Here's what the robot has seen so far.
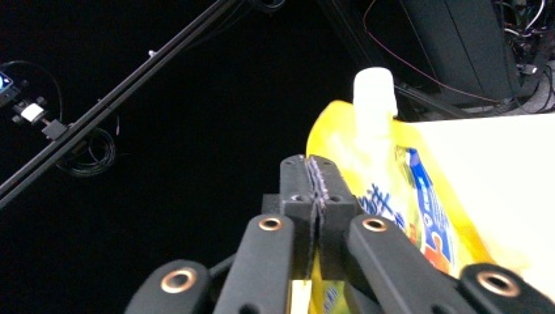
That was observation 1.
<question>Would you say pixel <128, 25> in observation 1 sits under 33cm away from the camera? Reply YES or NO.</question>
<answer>NO</answer>
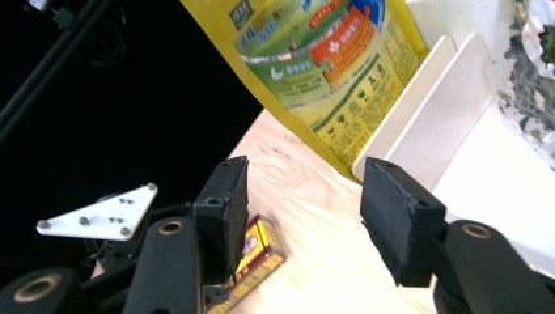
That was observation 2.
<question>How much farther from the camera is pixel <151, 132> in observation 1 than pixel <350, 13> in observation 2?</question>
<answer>67.9cm</answer>
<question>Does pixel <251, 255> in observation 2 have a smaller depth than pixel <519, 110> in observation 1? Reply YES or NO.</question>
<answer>YES</answer>
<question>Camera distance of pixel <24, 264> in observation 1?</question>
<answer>about 72.6cm</answer>
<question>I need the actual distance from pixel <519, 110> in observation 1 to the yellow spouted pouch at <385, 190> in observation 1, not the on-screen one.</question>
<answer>about 143.8cm</answer>
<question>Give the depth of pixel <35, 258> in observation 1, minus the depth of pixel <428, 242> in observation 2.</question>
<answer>66.6cm</answer>
